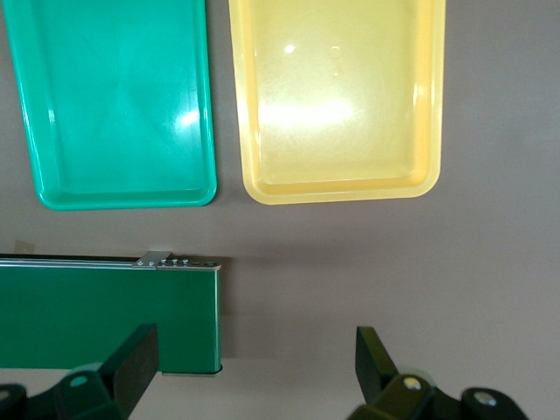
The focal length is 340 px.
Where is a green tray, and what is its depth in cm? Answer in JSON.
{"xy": [111, 73], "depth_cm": 45.8}
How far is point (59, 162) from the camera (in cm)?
48.1
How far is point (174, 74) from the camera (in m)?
0.456
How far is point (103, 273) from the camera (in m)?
0.439
